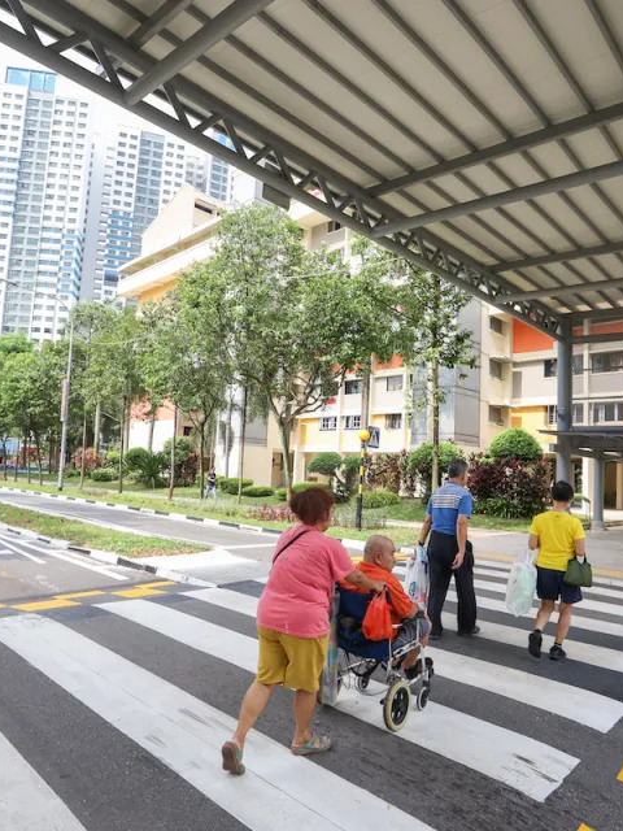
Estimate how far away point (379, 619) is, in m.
3.588
